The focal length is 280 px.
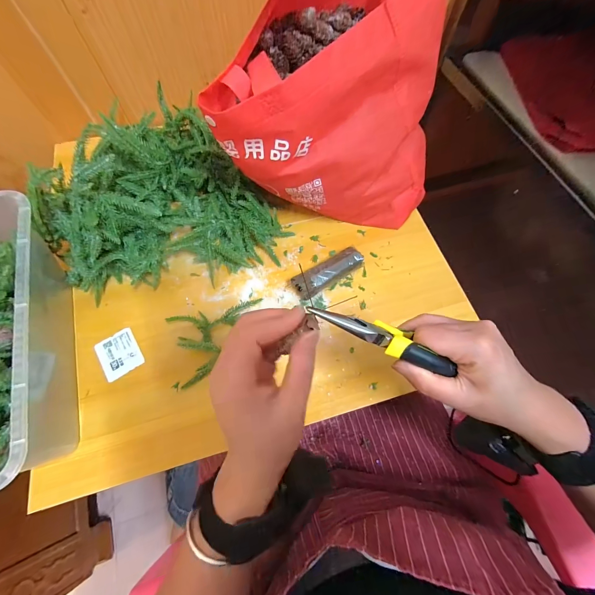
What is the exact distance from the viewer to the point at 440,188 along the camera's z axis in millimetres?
757

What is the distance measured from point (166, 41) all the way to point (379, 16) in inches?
14.69

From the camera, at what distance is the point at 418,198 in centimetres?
45.9

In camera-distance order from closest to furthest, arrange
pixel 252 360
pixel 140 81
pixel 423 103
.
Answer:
1. pixel 252 360
2. pixel 423 103
3. pixel 140 81

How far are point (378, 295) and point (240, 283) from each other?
206 mm

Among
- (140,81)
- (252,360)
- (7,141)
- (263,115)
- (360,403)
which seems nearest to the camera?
(252,360)

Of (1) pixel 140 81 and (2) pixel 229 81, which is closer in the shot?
(2) pixel 229 81

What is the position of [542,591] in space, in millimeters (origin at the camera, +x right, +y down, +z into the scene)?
(146, 176, 169)

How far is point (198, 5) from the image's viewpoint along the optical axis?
0.442m

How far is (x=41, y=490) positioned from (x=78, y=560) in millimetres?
466

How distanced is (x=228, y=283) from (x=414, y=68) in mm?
371

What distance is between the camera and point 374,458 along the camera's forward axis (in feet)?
1.298

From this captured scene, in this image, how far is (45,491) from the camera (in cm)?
31.4

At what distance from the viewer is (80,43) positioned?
0.436m

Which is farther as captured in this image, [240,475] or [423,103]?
[423,103]

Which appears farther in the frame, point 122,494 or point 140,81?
point 122,494

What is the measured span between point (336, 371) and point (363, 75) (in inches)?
13.88

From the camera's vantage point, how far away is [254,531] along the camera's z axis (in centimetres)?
21.7

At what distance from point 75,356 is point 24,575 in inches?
17.43

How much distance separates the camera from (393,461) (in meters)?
0.384

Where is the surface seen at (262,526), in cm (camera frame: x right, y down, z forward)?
(-2.8, 17.9, 22.1)

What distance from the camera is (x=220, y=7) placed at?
0.449 metres

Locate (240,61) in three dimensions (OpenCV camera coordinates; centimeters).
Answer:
(-5.9, -24.5, 29.3)
